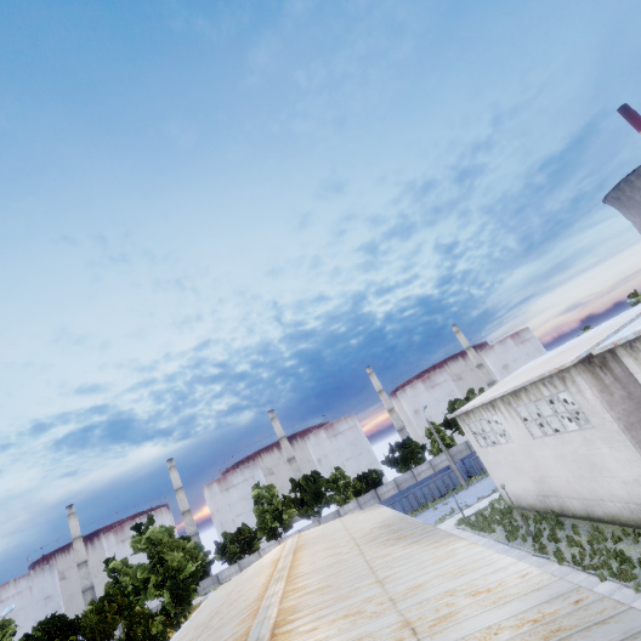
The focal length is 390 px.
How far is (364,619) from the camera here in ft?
29.2

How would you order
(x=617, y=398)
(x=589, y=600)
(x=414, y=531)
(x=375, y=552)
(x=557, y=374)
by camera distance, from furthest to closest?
(x=557, y=374), (x=617, y=398), (x=414, y=531), (x=375, y=552), (x=589, y=600)

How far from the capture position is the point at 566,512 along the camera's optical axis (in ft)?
78.5

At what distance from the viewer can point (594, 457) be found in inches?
772

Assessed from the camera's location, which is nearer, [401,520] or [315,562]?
[315,562]

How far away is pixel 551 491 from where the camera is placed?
24.4 m

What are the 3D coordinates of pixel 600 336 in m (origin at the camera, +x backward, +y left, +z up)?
(-19.53, -13.81, -0.84)

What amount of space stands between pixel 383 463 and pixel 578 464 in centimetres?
4177

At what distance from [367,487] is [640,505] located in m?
43.5

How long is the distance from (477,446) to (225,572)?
3813 centimetres

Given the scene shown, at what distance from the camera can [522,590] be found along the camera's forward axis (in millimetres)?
7643

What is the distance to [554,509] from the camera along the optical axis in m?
25.0

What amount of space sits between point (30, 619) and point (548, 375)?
10102 cm

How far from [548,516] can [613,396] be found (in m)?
11.9

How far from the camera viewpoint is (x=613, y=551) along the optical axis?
688 inches

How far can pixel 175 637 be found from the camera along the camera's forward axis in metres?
18.6

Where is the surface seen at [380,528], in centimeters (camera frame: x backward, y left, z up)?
(-1900, -289, -1017)

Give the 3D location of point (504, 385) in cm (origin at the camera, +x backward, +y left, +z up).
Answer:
(-2796, -1304, -467)

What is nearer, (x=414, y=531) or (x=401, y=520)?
(x=414, y=531)

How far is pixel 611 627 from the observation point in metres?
5.63

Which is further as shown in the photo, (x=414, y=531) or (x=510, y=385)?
(x=510, y=385)

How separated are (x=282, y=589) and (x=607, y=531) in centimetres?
1709

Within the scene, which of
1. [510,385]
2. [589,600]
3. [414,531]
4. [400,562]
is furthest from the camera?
[510,385]
